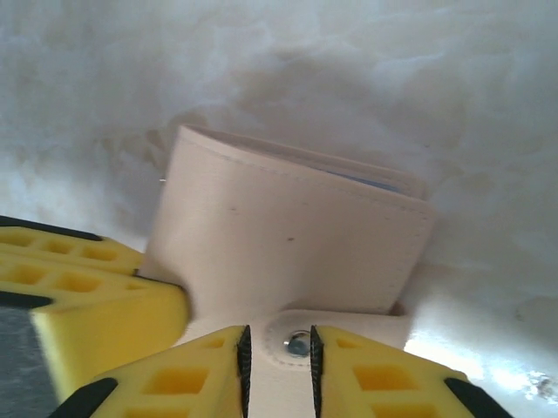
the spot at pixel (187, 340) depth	11.1 centimetres
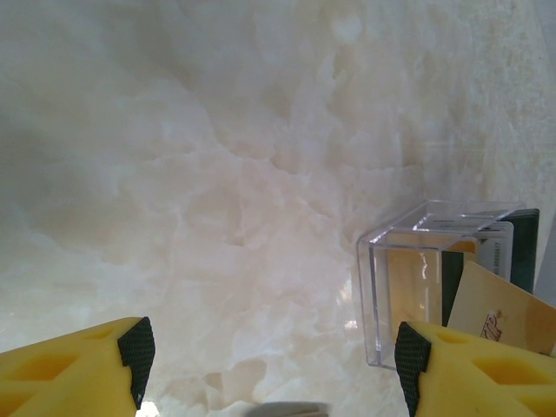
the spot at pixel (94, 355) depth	6.8 centimetres
